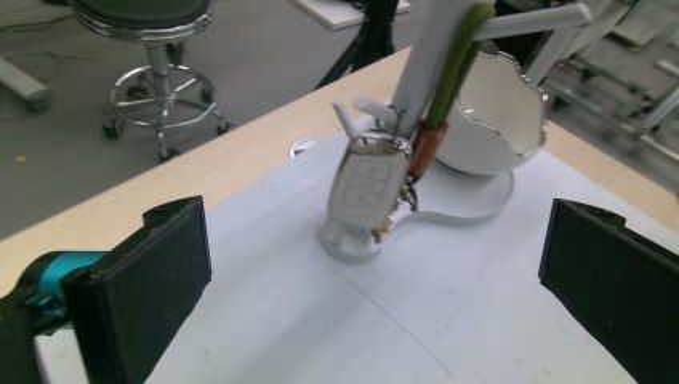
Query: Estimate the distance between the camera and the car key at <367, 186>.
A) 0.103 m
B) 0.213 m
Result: B
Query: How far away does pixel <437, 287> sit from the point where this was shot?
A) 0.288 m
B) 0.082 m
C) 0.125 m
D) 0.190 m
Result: A
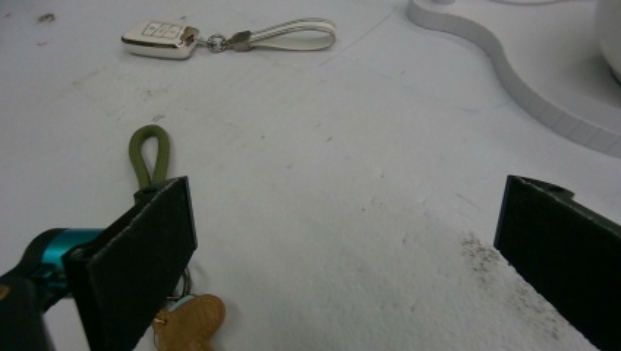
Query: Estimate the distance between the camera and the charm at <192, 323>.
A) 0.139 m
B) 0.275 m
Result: A
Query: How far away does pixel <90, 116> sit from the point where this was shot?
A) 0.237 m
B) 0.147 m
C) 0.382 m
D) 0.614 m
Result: A
